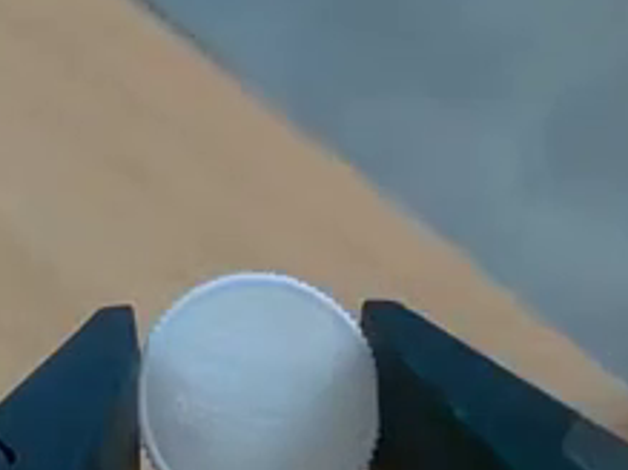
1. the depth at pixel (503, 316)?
0.206 meters
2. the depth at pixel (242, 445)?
0.093 meters
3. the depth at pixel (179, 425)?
0.094 meters
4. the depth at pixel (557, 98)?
1.236 meters
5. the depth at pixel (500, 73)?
1.225 meters
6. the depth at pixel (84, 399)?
0.078 meters
